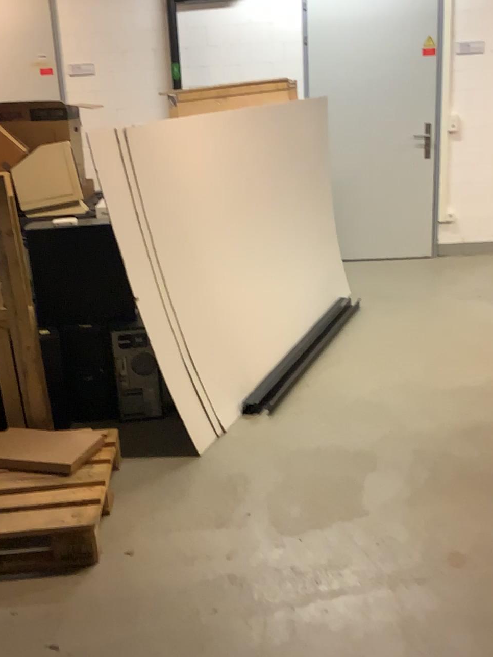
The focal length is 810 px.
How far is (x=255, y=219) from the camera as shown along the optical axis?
4543mm

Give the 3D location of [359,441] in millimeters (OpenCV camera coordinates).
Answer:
(481, 484, 3463)

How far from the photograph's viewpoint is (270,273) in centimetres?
462

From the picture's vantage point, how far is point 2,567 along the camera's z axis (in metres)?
2.65

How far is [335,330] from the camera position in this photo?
4.94m

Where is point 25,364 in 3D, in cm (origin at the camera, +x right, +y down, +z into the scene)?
(-96, 16, 355)

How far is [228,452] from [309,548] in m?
0.84

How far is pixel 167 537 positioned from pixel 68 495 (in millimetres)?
372

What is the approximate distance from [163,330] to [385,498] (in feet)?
3.87

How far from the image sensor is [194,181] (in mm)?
3941

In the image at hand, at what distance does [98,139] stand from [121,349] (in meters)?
0.98

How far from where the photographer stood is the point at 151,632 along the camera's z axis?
231 cm

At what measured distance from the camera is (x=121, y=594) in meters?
2.50

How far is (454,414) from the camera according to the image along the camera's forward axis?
12.0 ft

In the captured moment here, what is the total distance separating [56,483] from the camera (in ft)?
9.51

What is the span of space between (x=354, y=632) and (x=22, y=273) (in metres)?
2.01

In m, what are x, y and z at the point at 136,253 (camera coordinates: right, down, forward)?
(-0.45, -0.31, 3.36)

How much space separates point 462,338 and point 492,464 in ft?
5.32
